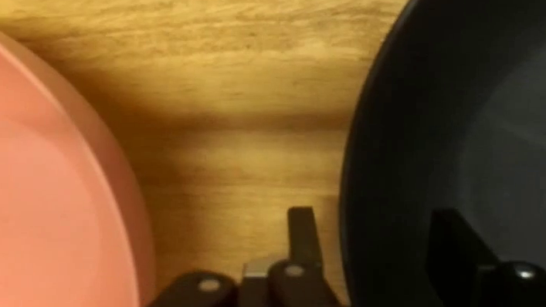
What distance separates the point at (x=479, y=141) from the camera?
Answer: 19.0 cm.
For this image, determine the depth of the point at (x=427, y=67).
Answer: 16.7 cm.
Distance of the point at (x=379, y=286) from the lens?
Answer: 17.1 cm.
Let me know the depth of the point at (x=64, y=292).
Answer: 22.5 cm.
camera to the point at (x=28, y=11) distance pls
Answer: 21.3 cm.
